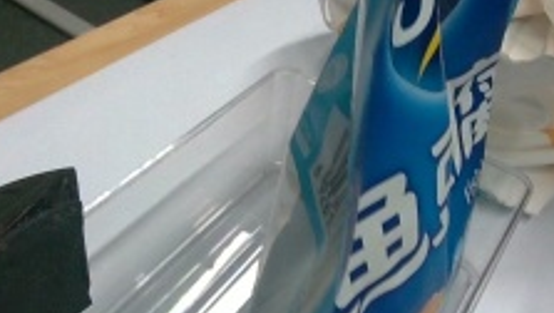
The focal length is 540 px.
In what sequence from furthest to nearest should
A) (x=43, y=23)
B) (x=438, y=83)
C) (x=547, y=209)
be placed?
(x=43, y=23) → (x=547, y=209) → (x=438, y=83)

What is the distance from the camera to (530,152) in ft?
1.122

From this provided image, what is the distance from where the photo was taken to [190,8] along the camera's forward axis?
0.567m

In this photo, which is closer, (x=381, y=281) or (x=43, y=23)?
(x=381, y=281)

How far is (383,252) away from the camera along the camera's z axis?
0.453ft

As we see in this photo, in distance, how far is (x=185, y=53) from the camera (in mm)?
472

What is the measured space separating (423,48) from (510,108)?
236 millimetres

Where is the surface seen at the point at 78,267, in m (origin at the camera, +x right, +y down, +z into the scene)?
(-0.031, 0.017, 0.084)

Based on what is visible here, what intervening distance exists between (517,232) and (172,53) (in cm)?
30.9

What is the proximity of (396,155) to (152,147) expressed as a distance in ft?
0.912

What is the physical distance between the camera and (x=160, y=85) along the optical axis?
435mm

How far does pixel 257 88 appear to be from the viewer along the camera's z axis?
308 mm

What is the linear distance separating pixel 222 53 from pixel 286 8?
108mm

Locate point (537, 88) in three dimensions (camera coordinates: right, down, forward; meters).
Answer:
(0.157, -0.041, 0.319)

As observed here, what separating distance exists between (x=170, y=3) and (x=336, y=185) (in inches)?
19.07

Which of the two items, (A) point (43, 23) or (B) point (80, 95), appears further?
(A) point (43, 23)

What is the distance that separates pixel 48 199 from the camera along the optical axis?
0.077 meters

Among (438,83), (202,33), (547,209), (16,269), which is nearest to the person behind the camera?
(16,269)

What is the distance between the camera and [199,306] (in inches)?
11.29

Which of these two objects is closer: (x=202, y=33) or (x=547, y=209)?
(x=547, y=209)

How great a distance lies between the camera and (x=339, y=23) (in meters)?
0.403

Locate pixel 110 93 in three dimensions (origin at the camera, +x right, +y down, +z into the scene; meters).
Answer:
(-0.128, -0.049, 0.422)

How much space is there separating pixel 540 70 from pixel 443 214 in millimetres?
187
